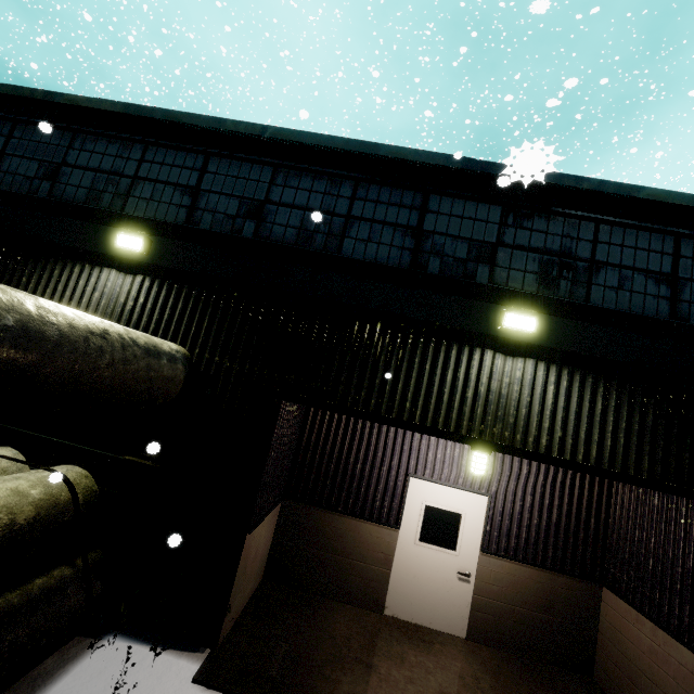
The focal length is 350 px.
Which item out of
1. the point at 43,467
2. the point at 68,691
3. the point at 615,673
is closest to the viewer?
the point at 68,691

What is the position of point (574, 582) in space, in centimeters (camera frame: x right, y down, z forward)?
(408, 423, 623)

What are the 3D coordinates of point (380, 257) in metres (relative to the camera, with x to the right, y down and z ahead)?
(0.53, -1.44, 5.60)

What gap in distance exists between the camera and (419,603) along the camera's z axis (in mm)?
6344

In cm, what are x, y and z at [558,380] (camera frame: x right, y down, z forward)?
(302, 47, 495)

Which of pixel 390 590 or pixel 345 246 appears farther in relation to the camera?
pixel 390 590

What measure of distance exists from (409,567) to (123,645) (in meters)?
4.51

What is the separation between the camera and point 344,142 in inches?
224

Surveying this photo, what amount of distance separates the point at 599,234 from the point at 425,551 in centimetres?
620

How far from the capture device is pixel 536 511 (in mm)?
6477

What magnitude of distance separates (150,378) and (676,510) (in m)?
7.59

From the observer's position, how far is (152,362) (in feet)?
13.9

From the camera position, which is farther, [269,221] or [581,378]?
[269,221]

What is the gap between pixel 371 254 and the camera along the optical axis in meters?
5.62

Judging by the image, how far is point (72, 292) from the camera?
566 cm

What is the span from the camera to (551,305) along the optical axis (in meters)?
5.14

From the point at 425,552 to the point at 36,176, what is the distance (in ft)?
32.6

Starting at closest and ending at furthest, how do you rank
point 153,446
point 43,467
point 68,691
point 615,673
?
1. point 153,446
2. point 68,691
3. point 43,467
4. point 615,673

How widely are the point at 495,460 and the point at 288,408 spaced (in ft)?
13.5

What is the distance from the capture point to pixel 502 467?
262 inches

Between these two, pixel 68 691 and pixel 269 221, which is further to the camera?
pixel 269 221

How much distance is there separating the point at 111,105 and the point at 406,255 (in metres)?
5.84

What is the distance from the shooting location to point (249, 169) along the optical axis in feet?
19.8
